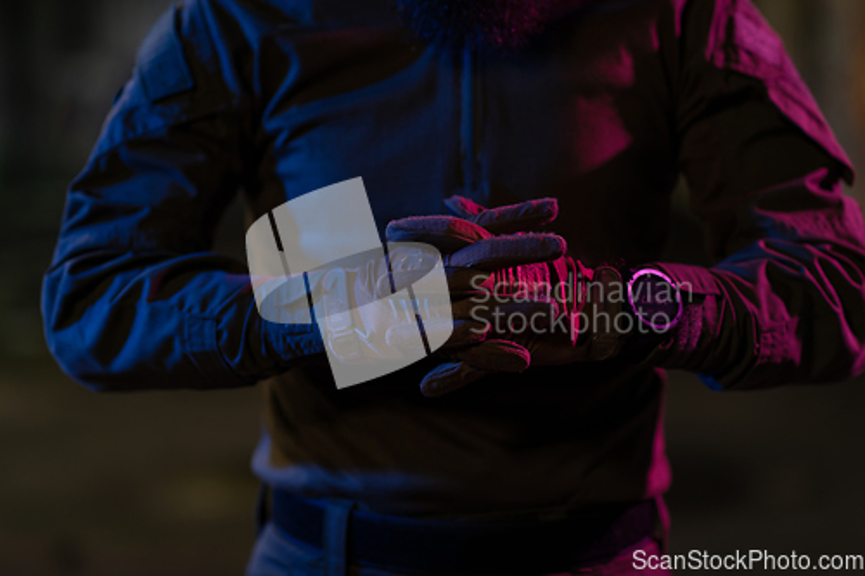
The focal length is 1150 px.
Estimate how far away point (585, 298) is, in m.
0.94
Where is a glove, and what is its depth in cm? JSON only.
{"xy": [407, 296], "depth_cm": 90.7}
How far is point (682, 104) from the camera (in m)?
1.09
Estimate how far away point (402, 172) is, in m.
1.03
